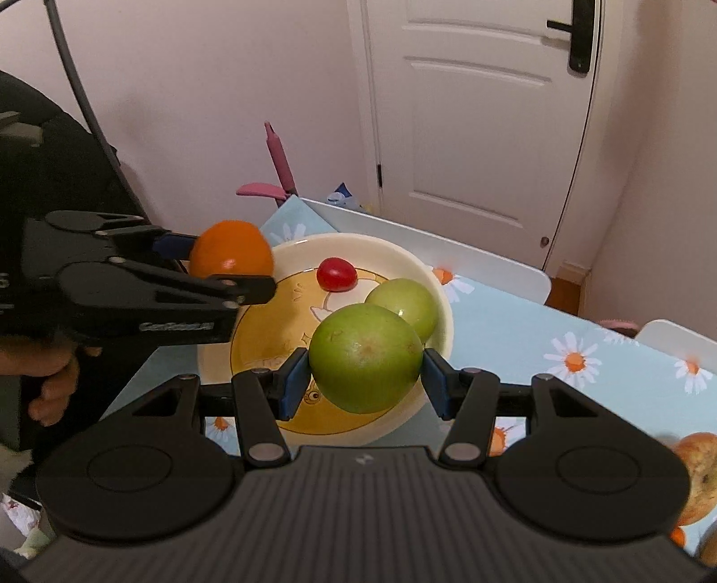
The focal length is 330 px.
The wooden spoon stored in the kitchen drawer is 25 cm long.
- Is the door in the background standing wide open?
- No, it is closed.
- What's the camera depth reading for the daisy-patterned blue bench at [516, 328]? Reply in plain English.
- The depth is 26.5 cm.
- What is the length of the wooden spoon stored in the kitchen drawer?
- The wooden spoon is 25 cm long.
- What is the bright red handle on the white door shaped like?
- The handle on the white door is black rather than red, and it is a straight lever.
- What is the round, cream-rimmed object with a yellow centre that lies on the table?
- It is a plate.
